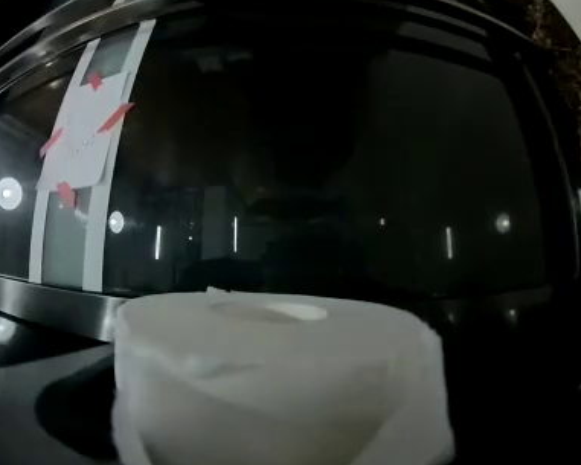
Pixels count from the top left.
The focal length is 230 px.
Can you measure the spot at [275, 182] to the white paper notice at [90, 119]?
Answer: 18.8 inches
For this image, is the white paper notice at [90, 119] less than 7 inches away from the camera?
Answer: no
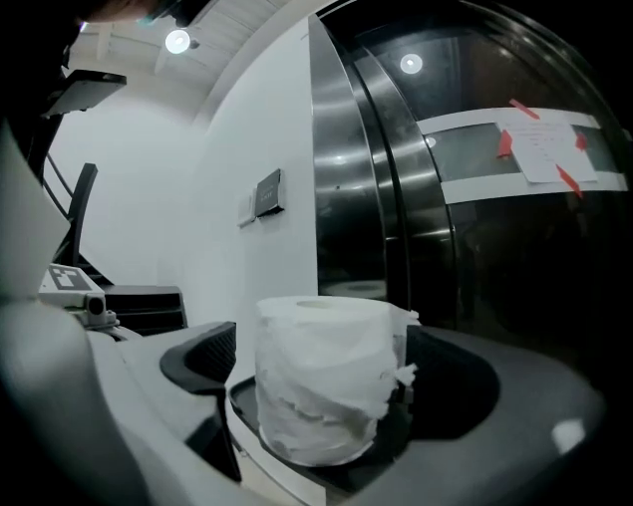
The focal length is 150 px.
Can you measure the spot at [364, 196] to the spot at [403, 207]?
Answer: 8.6 inches
For this image, is the spot at [253, 194] less than 9 inches away from the camera?
Answer: no
